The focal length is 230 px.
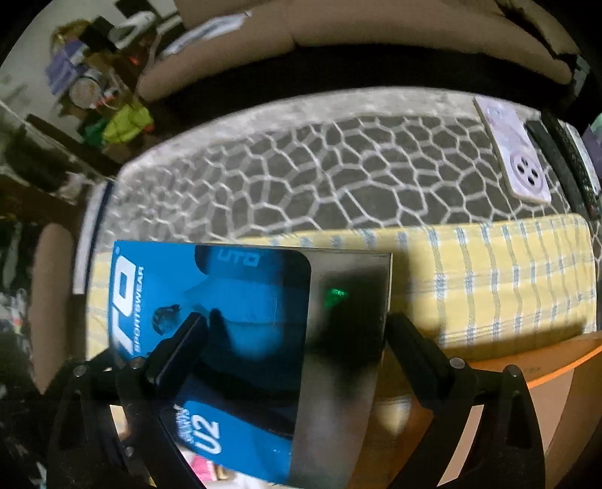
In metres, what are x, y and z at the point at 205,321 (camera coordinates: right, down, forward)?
(-0.047, 0.037, 0.111)

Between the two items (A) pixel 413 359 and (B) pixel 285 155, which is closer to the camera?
(A) pixel 413 359

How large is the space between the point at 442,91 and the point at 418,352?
33.0cm

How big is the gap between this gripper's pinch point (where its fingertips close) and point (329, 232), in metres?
0.093

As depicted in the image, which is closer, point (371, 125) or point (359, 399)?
point (359, 399)

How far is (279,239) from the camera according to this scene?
0.211m

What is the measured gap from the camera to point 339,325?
10.2 cm

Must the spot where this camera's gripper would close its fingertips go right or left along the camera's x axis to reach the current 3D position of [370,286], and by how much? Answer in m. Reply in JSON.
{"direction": "right", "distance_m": 0.033}

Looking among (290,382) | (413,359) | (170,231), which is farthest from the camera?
(170,231)

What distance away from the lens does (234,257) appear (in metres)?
0.124

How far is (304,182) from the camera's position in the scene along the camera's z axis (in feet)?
0.731

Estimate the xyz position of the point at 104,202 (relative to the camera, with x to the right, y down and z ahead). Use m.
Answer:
(-0.667, -0.167, 0.593)

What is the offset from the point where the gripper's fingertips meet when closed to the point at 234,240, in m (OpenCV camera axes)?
(-0.061, -0.046, 0.095)

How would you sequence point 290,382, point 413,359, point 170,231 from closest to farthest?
point 413,359
point 290,382
point 170,231

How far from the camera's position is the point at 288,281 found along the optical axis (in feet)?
0.369

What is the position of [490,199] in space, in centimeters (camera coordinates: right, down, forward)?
(19.2, -5.0, 16.6)

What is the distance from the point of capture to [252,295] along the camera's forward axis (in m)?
0.115

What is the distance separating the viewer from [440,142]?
0.196m

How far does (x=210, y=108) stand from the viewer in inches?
27.57

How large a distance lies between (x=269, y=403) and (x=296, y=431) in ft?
0.073

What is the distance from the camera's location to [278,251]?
0.119 meters

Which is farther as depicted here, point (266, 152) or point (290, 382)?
point (266, 152)

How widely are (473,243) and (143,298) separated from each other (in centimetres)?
27.1

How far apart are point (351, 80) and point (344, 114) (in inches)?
20.91

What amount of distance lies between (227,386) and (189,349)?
4.0 cm

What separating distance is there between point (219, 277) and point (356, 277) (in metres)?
0.073

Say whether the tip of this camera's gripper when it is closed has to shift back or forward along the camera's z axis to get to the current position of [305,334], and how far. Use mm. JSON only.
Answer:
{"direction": "back", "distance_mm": 24}
